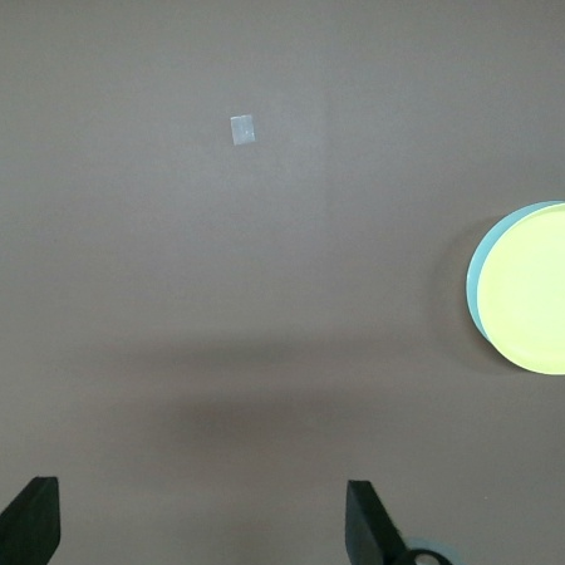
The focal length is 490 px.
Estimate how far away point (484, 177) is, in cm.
53.3
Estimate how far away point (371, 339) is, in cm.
56.8
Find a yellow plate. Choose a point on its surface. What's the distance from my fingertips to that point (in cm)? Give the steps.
Where the fingertips would meet: at (204, 490), depth ≈ 16.4 cm
Yellow plate: at (555, 279), depth ≈ 53.7 cm
Ahead = object depth - fingertip depth = 53.7 - 16.4 = 37.3 cm
Right of the fingertips ≈ 36.7 cm
Down from the fingertips ≈ -9.3 cm
Distance = sqrt(ahead^2 + right^2 + down^2) = sqrt(37.3^2 + 36.7^2 + (-9.3)^2) = 53.1 cm
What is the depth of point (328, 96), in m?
0.53
